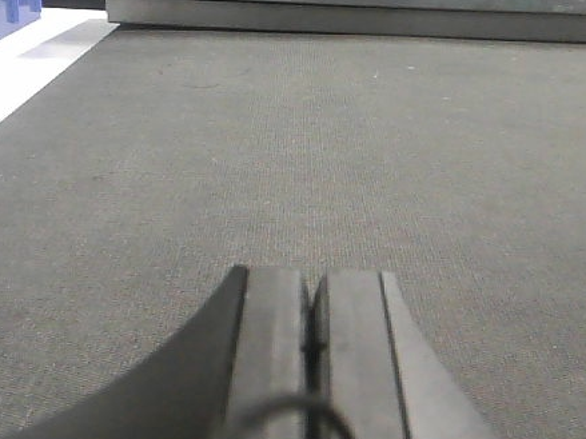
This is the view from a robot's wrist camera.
- Depth to pixel (x=191, y=111), please. Give it in cm. Return JSON.
- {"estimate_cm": 64.4}
- How far from the camera would you say pixel (x=175, y=134) is in cm? Return JSON.
- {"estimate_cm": 59.0}
- Which is closer to the camera if you compare pixel (x=15, y=343) and pixel (x=230, y=284)? Return JSON.
- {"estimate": "pixel (x=230, y=284)"}
- I'm wondering how far pixel (x=20, y=196) is from pixel (x=259, y=214). Give it in cm. Return JSON.
- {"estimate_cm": 17.1}
- From the camera, how far is pixel (x=259, y=214) in cm? Return JSON.
- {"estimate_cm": 45.7}
- please estimate depth for pixel (x=20, y=196)
Give it in cm. Return JSON.
- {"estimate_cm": 47.1}
